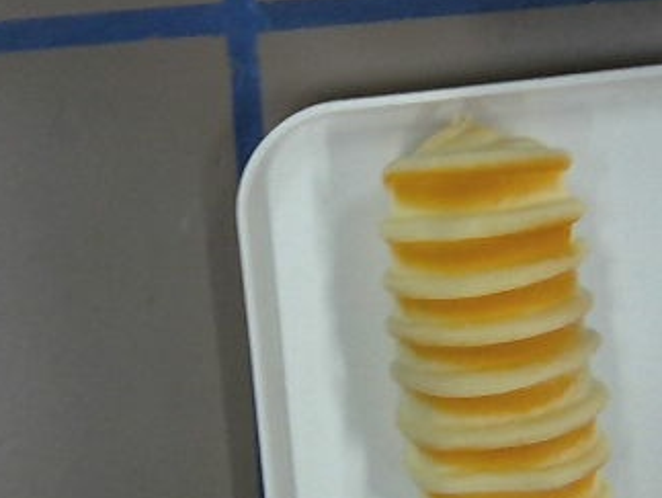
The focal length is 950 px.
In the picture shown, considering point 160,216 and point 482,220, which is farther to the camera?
point 160,216

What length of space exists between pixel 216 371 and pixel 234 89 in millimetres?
99

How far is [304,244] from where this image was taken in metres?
0.326

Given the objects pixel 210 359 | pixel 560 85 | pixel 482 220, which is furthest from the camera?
pixel 210 359

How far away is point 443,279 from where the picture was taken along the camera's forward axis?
29.4 centimetres

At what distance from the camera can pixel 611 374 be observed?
35.2 cm

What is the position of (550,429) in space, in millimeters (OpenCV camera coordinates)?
(67, 55, 302)

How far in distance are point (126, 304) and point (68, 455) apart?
60 millimetres

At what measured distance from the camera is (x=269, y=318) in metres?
0.327

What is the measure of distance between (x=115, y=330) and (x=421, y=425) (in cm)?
10.8

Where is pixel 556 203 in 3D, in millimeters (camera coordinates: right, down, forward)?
(68, -14, 296)

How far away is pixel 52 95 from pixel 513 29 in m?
0.153

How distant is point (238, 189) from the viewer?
12.57 inches

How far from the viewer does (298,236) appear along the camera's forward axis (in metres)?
0.325

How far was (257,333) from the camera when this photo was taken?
32.6cm

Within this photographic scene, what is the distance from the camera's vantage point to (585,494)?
31.4 centimetres

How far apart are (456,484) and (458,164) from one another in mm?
102

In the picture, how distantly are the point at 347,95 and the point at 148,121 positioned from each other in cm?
6.6

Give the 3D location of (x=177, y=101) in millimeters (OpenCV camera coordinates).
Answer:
(-50, -49, 310)

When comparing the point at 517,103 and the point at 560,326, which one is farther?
the point at 517,103

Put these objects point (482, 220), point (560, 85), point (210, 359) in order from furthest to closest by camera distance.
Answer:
point (210, 359) → point (560, 85) → point (482, 220)

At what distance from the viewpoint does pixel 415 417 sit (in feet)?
1.042

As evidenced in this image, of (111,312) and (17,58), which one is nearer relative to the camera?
(17,58)
